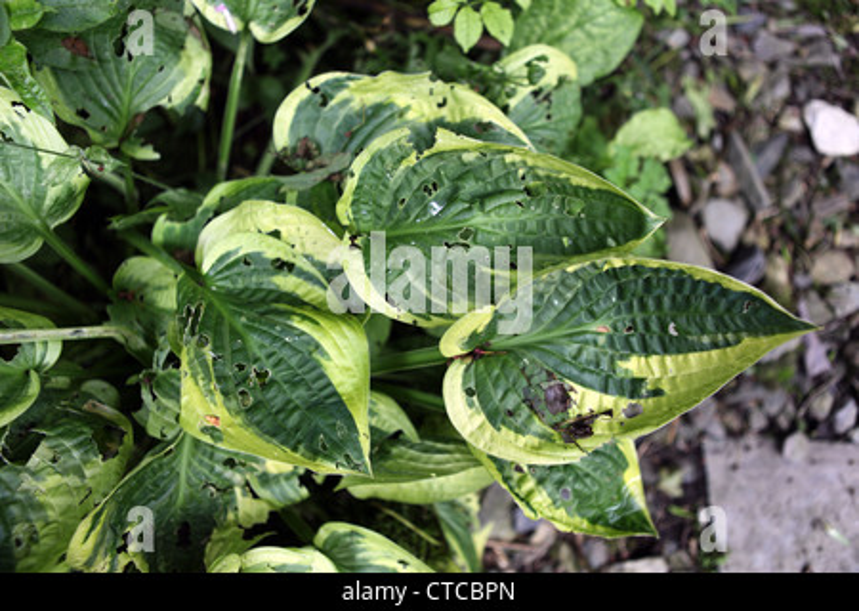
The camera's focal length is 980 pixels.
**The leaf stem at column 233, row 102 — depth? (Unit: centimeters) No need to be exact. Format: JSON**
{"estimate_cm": 56}

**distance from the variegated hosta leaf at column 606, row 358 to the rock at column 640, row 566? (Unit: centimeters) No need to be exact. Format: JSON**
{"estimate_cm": 25}

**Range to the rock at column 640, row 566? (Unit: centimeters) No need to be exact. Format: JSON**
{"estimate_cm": 67}

